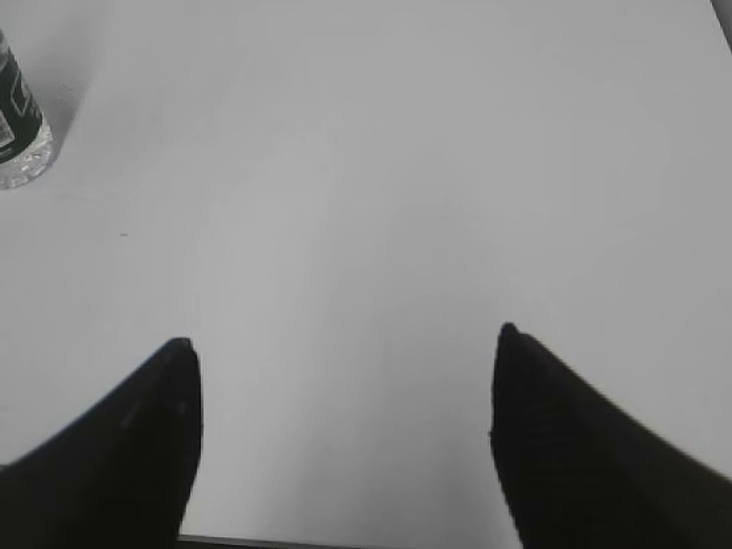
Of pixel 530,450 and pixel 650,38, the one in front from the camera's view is pixel 530,450.
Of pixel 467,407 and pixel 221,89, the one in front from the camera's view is pixel 467,407.
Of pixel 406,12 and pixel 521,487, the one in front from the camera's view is pixel 521,487.
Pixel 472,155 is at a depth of 44 centimetres.
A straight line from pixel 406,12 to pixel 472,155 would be 16 centimetres long.
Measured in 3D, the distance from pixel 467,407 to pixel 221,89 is 28 centimetres.
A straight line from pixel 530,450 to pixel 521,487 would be 1 centimetre long.
